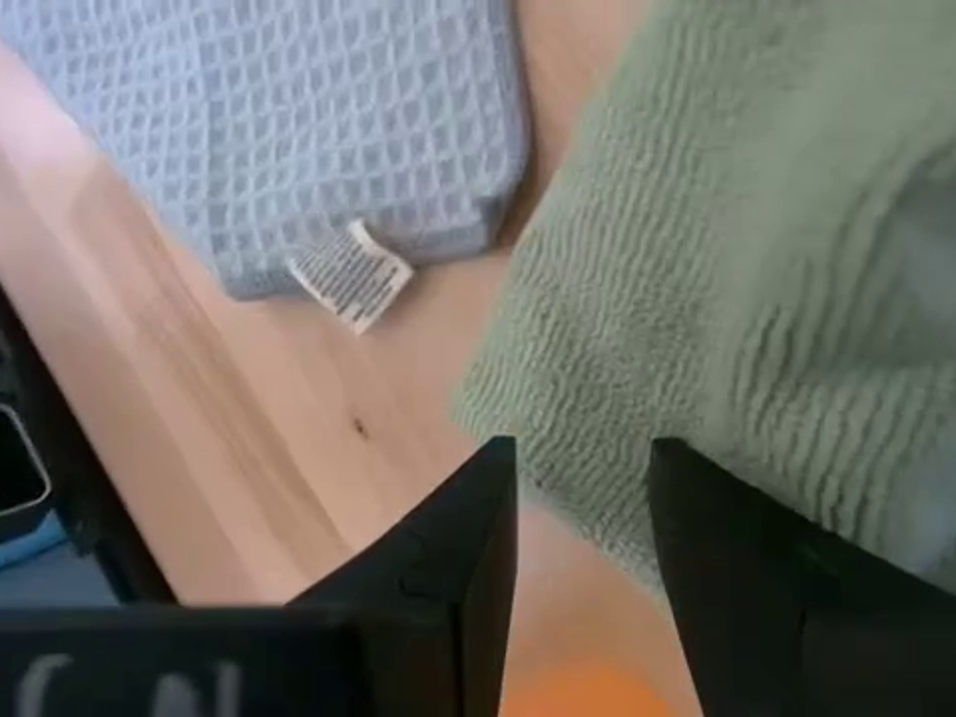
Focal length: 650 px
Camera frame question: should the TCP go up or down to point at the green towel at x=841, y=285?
up

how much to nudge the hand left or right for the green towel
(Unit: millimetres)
right 26

